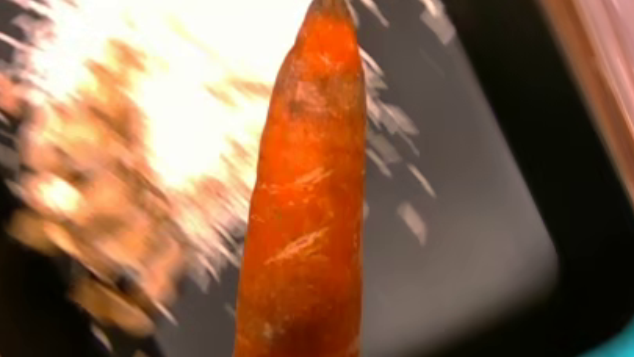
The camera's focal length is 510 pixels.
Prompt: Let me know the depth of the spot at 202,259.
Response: 0.182 metres

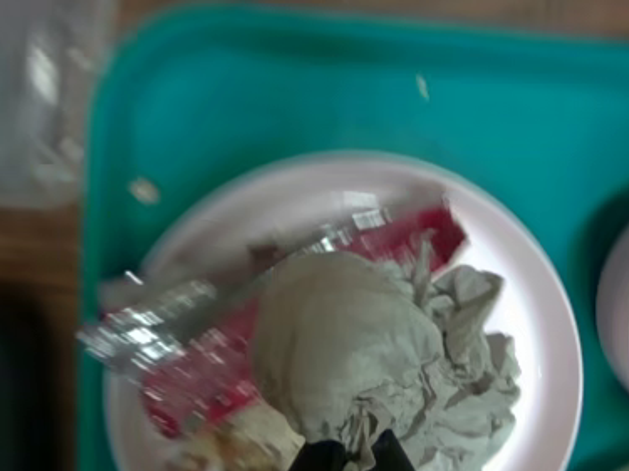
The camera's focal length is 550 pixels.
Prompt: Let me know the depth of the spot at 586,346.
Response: 0.232 metres

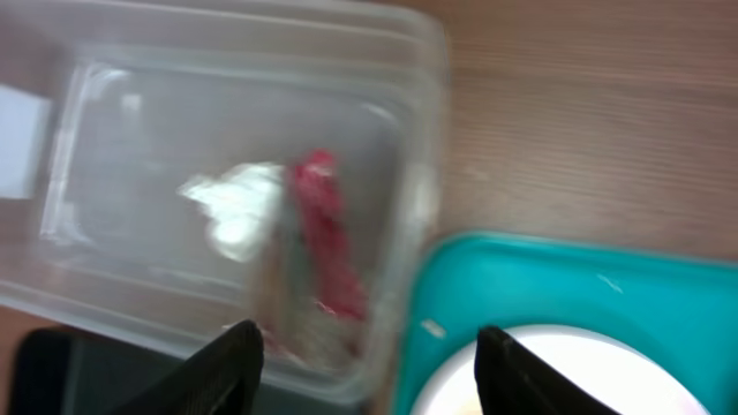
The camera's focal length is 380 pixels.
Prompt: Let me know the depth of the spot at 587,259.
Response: 0.241 metres

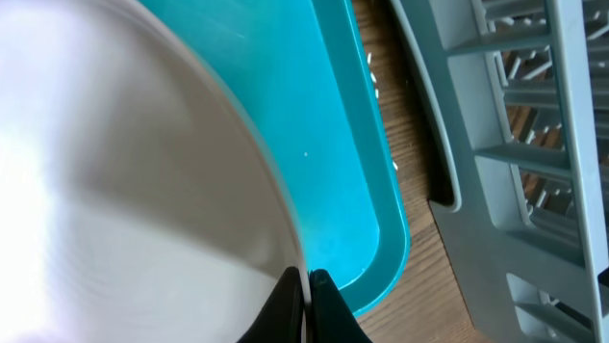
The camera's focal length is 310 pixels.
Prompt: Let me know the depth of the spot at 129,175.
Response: 0.101 metres

